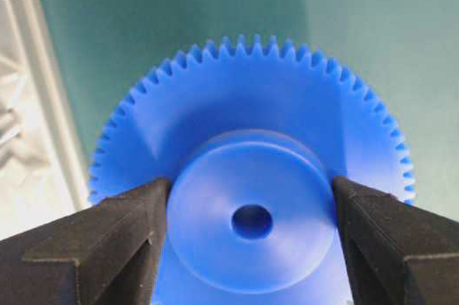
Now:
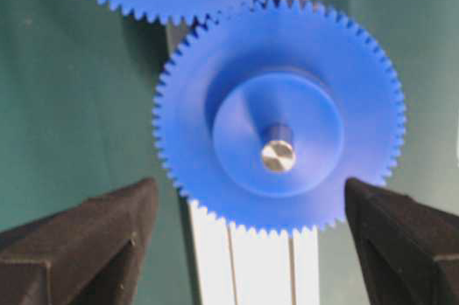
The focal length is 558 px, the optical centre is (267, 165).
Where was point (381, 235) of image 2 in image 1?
on the gripper
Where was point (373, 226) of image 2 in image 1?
on the gripper
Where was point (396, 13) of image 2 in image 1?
[152, 14]
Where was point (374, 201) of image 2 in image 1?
on the gripper
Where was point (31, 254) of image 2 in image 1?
on the gripper
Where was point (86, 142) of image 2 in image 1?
out of view
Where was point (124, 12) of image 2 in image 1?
out of view
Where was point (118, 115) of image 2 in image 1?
out of view
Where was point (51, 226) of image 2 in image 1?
on the gripper
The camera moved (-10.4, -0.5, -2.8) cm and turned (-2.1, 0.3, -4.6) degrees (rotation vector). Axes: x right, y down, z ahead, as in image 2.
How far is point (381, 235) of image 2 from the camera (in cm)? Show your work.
Match in image 1: it moves with the camera, so can't triangulate
Estimated depth ≈ 13.5 cm
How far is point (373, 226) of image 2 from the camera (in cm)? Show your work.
Match in image 1: it moves with the camera, so can't triangulate
Estimated depth ≈ 14.0 cm
